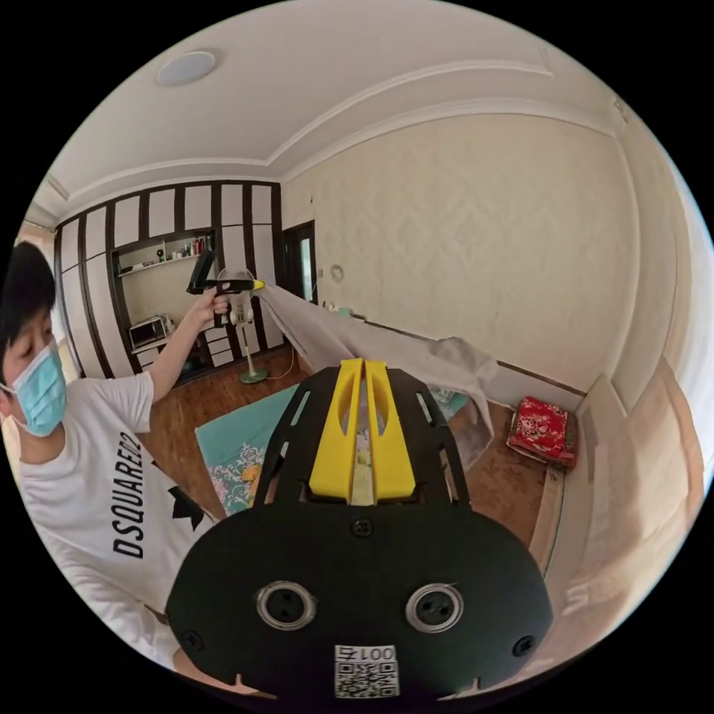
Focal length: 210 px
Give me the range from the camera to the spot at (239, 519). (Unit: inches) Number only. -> 1.7
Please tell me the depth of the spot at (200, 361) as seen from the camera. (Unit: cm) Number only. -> 293.7
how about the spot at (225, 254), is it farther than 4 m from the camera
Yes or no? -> no
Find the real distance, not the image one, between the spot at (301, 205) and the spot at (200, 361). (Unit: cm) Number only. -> 296.6
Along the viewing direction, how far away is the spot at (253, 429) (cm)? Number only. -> 137.3
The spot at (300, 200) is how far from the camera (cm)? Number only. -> 250.7
